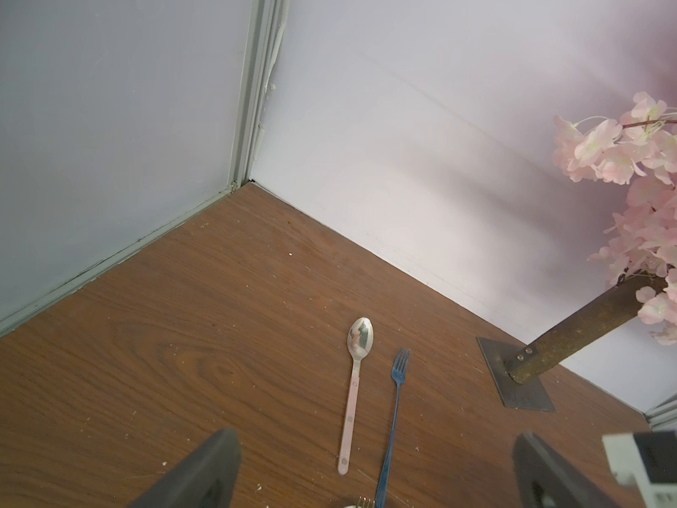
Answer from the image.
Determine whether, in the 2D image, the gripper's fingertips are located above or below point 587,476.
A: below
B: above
B
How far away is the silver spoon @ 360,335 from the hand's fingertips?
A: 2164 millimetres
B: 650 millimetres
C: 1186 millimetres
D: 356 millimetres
D
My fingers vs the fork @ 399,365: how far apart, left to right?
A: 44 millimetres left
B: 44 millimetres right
B
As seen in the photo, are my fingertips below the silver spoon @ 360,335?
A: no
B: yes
B
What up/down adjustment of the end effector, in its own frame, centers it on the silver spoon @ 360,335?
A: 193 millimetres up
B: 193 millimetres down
B
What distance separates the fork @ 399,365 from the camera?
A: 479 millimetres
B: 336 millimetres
A
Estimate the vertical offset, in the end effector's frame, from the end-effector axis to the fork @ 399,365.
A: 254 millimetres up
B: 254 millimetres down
B
